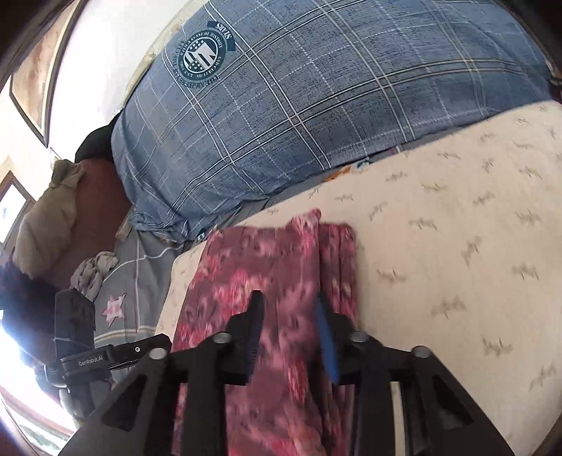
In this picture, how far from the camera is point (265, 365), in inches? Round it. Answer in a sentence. Relative to the camera, point (265, 365) sits at a depth of 5 inches.
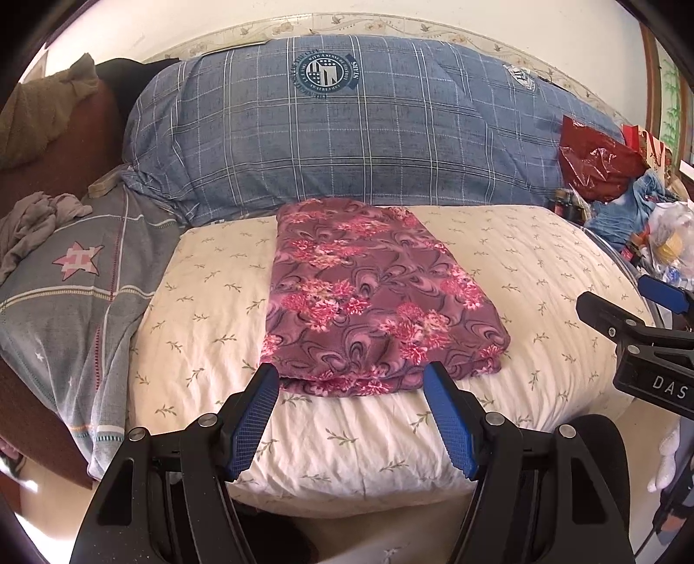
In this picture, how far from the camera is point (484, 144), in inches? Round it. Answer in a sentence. Relative to the camera, point (484, 144) sits at a depth of 21 inches.
